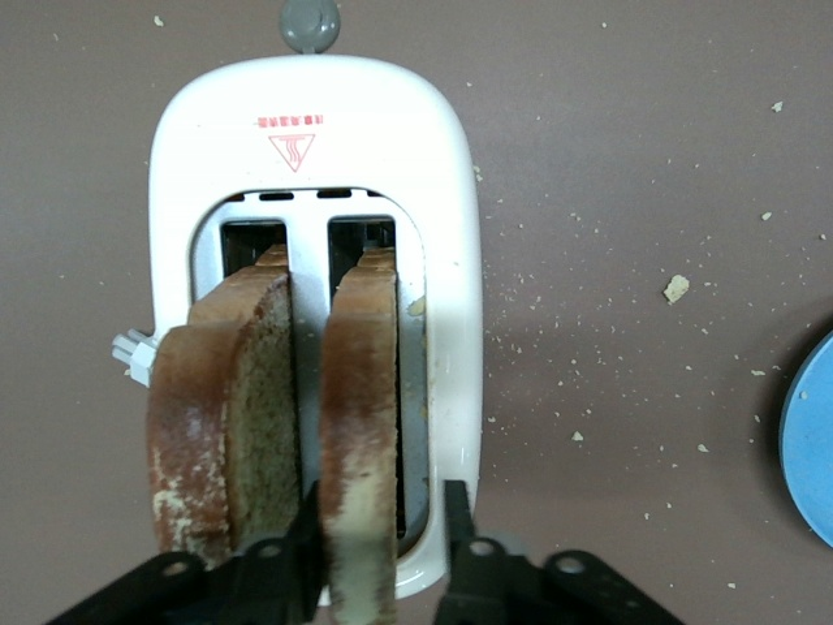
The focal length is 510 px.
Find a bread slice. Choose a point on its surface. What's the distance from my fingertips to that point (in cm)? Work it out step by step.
Where the fingertips would meet: pixel (389, 508), depth ≈ 16.4 cm
Bread slice: pixel (357, 491), depth ≈ 11.9 cm
Ahead = object depth − fingertip depth = 11.9 − 16.4 = -4.5 cm
Right of the fingertips ≈ -0.5 cm
Down from the fingertips ≈ -2.1 cm
Straight-line distance = √(ahead² + right² + down²) = √((-4.5)² + (-0.5)² + (-2.1)²) = 5.0 cm
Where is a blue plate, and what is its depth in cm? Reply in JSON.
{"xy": [808, 409], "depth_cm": 34.1}
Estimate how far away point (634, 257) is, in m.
0.340
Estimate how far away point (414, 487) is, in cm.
20.0
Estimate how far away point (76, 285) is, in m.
0.357
